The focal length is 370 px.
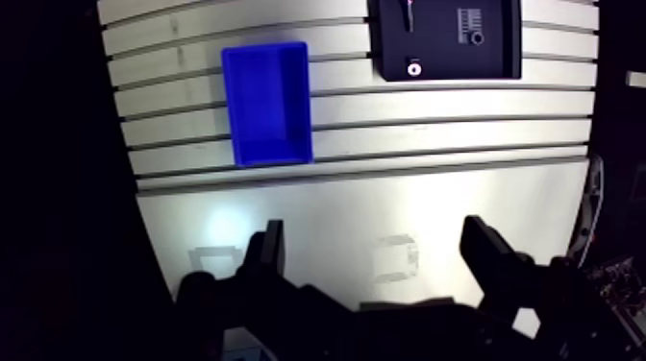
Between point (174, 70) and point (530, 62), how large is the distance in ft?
1.75

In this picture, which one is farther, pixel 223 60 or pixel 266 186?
pixel 266 186

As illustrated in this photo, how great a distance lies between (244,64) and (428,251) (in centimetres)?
42.2

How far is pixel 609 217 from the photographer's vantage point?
5.379ft

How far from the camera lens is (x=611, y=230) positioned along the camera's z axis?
1.68 m

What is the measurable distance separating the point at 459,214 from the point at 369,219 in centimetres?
15.4

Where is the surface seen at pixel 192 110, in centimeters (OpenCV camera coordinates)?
(-17.2, -10.9, 52.0)

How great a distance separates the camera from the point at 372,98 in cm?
50.7

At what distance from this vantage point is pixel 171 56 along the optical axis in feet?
1.58

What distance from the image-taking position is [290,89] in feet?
1.63

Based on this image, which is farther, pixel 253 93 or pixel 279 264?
pixel 253 93

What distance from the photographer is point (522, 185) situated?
0.55 metres

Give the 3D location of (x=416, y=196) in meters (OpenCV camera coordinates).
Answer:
(0.168, 0.019, 0.560)

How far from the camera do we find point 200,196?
565 millimetres

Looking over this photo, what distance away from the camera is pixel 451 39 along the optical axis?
459 mm

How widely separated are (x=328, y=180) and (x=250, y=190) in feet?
0.39

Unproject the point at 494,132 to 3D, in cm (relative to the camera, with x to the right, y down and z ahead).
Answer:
(29.1, -8.2, 52.3)

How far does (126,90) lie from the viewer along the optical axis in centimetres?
50.2

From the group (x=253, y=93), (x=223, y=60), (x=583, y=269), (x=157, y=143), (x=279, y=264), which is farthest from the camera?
(x=583, y=269)

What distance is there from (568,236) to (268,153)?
23.37 inches

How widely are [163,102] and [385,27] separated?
0.33 meters

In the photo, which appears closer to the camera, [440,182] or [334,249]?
[440,182]

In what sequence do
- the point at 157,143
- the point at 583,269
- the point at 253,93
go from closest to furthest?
1. the point at 253,93
2. the point at 157,143
3. the point at 583,269
